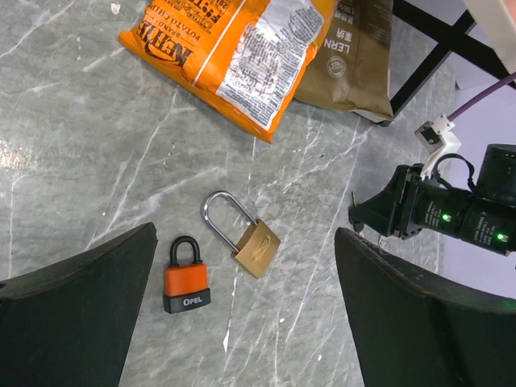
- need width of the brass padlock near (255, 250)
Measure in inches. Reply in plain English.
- The brass padlock near (255, 250) is roughly 1.8 inches across.
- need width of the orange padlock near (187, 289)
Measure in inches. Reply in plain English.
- The orange padlock near (187, 289) is roughly 1.7 inches across.
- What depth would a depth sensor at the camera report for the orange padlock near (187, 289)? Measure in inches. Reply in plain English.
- In this image, the depth of the orange padlock near (187, 289) is roughly 12.2 inches.
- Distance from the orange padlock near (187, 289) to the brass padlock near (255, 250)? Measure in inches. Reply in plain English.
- distance from the brass padlock near (255, 250) to the orange padlock near (187, 289) is roughly 3.7 inches
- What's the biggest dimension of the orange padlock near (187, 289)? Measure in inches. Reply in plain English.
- The actual length of the orange padlock near (187, 289) is close to 2.9 inches.
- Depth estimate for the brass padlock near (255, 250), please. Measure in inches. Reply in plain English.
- The distance between the lens and the brass padlock near (255, 250) is 14.6 inches.
